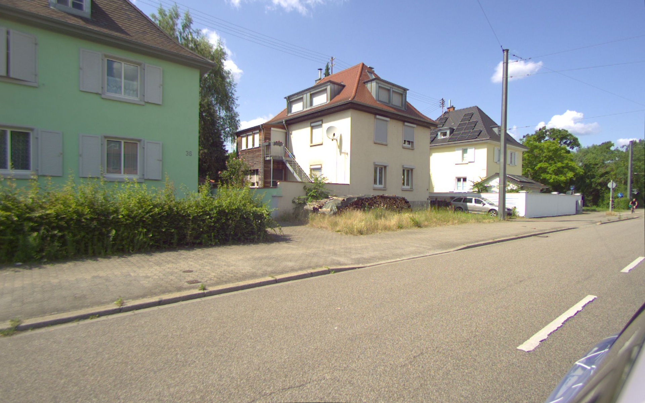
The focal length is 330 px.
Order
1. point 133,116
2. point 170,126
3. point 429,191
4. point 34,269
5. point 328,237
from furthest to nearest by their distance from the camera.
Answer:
1. point 429,191
2. point 170,126
3. point 133,116
4. point 328,237
5. point 34,269

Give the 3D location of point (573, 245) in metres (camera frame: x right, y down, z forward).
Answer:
(8.44, 1.51, 11.00)

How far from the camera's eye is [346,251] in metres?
9.12

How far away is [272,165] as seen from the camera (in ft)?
83.1

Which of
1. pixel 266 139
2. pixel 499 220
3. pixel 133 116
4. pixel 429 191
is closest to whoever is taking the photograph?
pixel 133 116

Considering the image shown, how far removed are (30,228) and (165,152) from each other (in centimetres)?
752

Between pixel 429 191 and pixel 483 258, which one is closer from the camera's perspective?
pixel 483 258

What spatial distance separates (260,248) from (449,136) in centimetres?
3319

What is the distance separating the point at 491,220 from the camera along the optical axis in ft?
65.9

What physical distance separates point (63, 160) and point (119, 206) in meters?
5.65

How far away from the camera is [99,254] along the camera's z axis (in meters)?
7.45

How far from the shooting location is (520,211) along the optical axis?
83.9ft

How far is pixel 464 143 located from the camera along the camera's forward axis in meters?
34.9

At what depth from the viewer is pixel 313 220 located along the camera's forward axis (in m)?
15.3

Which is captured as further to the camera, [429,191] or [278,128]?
[429,191]

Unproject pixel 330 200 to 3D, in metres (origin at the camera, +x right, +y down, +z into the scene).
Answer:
(0.60, 0.13, 16.99)

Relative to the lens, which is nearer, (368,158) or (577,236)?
(577,236)

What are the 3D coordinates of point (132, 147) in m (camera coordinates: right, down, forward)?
(-7.40, -1.91, 13.30)

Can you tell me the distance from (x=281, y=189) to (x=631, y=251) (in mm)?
13772

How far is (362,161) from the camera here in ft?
70.9

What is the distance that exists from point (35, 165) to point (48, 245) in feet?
20.2

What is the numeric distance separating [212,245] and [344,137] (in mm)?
13909

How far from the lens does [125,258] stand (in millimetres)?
7175
